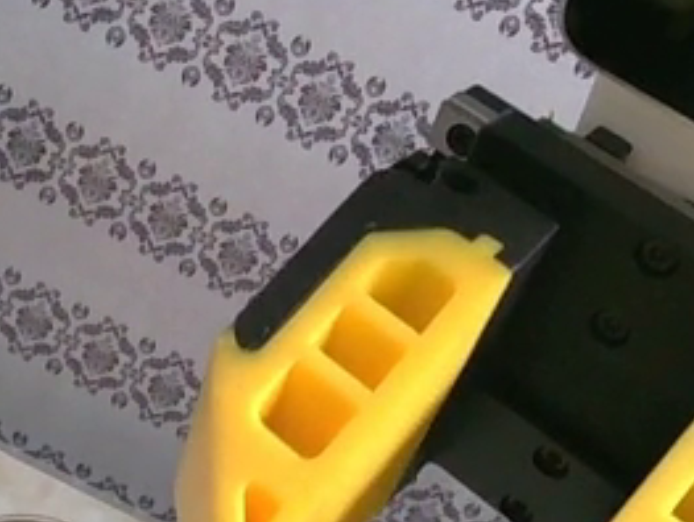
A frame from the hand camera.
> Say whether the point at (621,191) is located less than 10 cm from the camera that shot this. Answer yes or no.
No.
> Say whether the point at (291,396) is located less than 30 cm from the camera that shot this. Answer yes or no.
Yes.
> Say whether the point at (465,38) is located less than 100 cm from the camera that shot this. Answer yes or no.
Yes.
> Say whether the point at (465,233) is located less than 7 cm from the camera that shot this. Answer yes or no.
No.
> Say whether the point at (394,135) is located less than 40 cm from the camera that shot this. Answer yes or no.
No.
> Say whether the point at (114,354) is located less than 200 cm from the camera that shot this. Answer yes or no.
Yes.
